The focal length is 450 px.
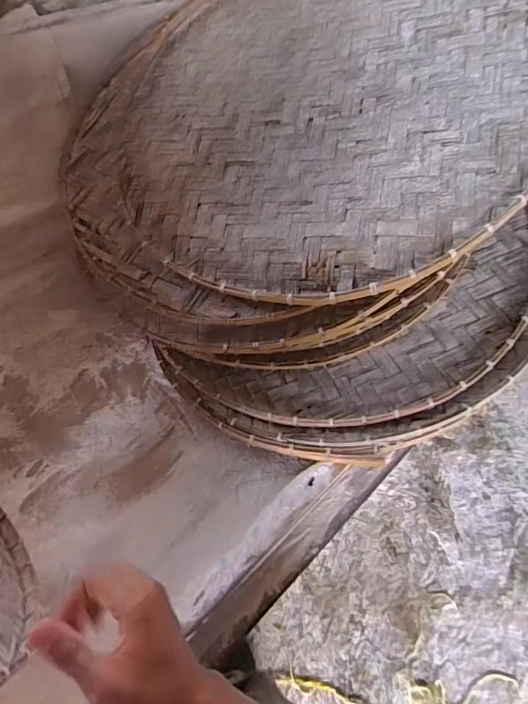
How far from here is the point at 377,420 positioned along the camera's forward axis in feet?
2.327

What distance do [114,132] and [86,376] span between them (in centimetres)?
46.9

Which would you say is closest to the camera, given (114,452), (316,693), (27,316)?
(114,452)

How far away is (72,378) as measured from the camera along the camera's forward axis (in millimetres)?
822

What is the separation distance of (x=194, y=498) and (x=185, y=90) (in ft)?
2.378

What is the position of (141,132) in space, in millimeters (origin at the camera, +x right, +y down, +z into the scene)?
(-229, -412, 796)

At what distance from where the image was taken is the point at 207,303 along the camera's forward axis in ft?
2.315

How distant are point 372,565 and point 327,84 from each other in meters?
1.266

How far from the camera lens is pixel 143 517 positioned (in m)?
0.709

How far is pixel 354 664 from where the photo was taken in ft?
4.181

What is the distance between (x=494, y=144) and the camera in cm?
61.4

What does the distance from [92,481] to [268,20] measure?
877 millimetres

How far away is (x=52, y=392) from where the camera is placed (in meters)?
0.800

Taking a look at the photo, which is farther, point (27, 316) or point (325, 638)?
point (325, 638)

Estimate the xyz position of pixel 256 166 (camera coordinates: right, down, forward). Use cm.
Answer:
(-1.2, -30.9, 72.3)

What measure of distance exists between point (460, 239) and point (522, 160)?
13.6cm

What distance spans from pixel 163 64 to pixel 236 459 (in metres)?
0.760

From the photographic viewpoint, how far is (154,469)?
0.753 m

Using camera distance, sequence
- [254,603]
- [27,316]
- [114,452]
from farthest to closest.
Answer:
[27,316] → [114,452] → [254,603]

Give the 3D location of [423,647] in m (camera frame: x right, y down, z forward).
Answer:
(0.411, 0.763, 1.317)

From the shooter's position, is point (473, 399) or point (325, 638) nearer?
point (473, 399)

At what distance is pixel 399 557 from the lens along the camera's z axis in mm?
1423

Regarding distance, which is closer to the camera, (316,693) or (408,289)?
(408,289)
